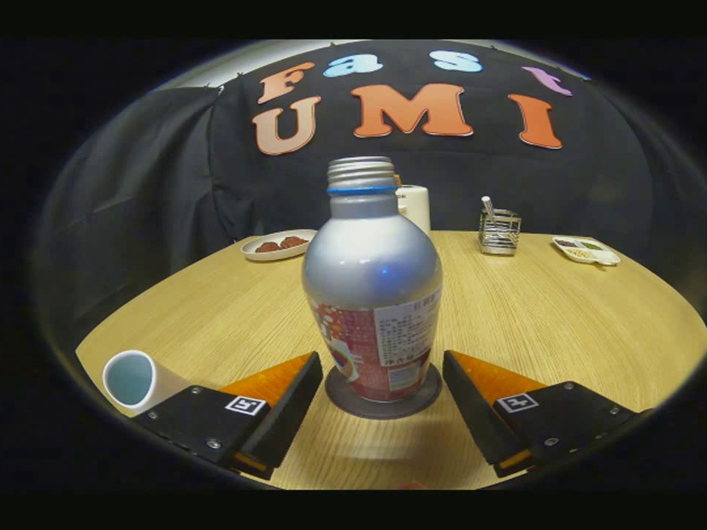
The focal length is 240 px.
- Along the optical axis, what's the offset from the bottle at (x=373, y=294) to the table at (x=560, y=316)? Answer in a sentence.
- The depth of the table at (x=560, y=316) minus the depth of the bottle at (x=373, y=294) comes out to 13.4 centimetres.
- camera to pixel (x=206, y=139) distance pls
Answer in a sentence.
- Relative to the camera, pixel (x=206, y=139) sits at a depth of 74.5 centimetres.
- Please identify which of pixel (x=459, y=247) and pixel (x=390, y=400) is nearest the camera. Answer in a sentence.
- Between pixel (x=459, y=247) and pixel (x=390, y=400), the one closer to the camera is pixel (x=390, y=400).
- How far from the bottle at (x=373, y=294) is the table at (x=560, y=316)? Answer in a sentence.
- In the real scene, the table at (x=560, y=316) and the bottle at (x=373, y=294) are separated by 32.5 centimetres, point to point.
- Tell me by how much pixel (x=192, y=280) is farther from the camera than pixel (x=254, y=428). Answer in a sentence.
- Along the optical axis, pixel (x=192, y=280) is offset behind pixel (x=254, y=428) by 46.6 centimetres.
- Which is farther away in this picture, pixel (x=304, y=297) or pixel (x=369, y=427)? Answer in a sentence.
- Seen from the camera, of pixel (x=304, y=297) and pixel (x=369, y=427) the further one is pixel (x=304, y=297).
